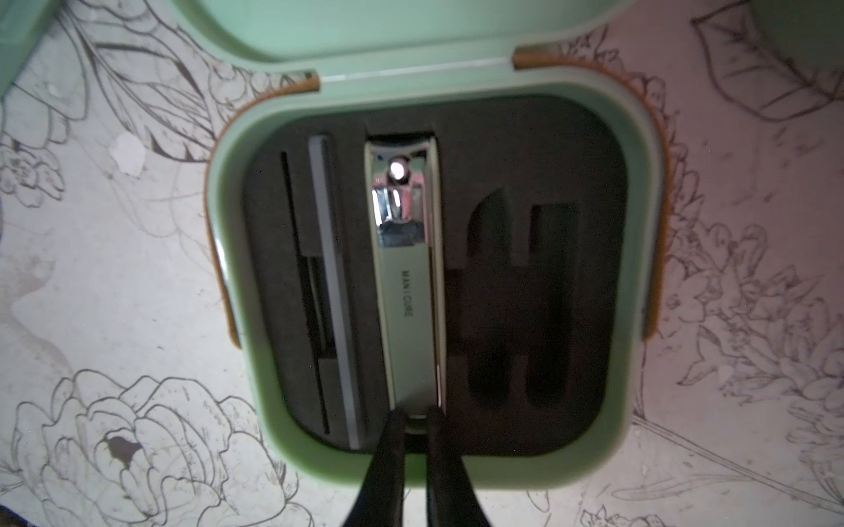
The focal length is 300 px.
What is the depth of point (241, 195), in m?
0.079
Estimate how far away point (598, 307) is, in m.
0.082
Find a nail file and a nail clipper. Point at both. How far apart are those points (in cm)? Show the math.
Nail file: pixel (332, 292), depth ≈ 8.4 cm
Nail clipper: pixel (406, 282), depth ≈ 8.2 cm
Gap across the image ≈ 2.1 cm
Depth gap = 8.4 - 8.2 = 0.2 cm
Total distance = √(gap across the image² + depth gap²) = √(2.1² + 0.2²) = 2.1 cm
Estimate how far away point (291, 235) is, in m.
0.081
